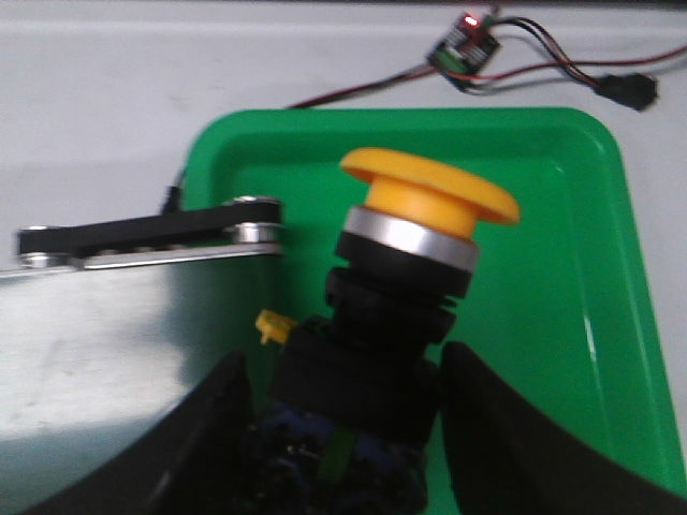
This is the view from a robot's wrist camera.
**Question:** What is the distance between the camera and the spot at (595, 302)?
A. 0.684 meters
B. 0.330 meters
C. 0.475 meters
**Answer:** B.

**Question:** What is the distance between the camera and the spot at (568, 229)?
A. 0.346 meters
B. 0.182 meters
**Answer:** A.

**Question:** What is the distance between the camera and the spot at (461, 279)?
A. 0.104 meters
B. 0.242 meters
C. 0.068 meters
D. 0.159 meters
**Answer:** A.

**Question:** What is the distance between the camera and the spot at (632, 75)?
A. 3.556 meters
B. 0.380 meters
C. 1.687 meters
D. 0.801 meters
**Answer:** B.

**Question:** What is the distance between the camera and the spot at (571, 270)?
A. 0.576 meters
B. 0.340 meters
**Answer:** B.

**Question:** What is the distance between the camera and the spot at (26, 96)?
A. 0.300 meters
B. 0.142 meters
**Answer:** A.

